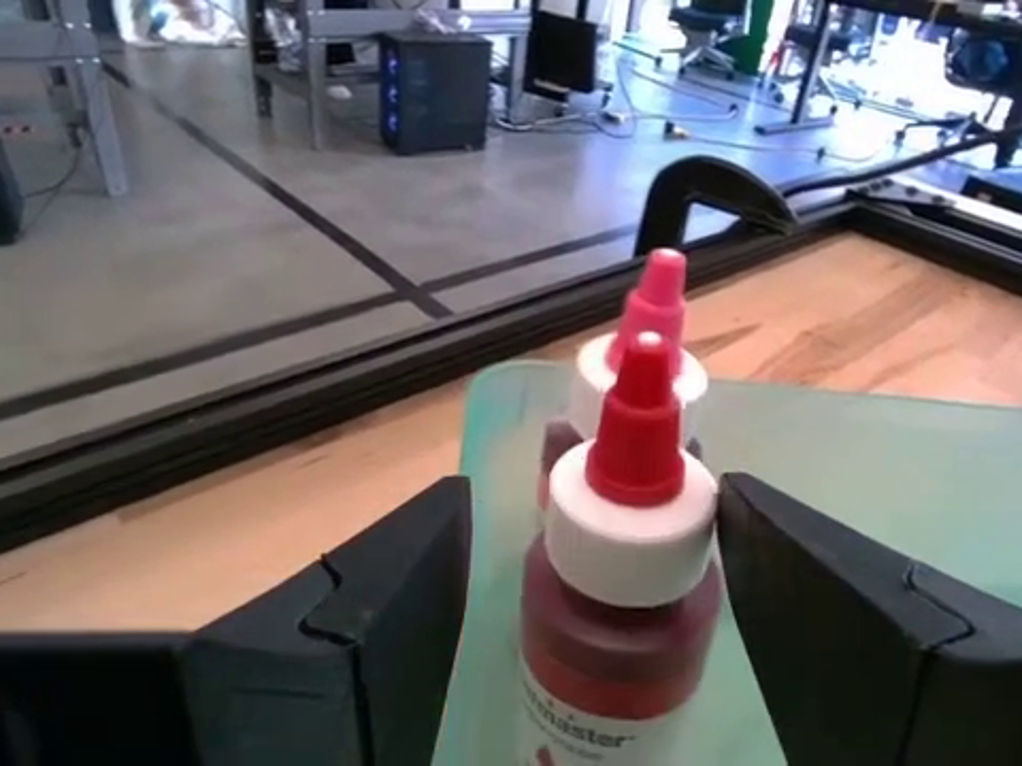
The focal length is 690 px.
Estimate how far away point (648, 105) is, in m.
4.024
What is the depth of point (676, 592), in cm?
10.7
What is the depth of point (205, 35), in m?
4.040
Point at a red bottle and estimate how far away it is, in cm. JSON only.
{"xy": [620, 567], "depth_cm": 10.3}
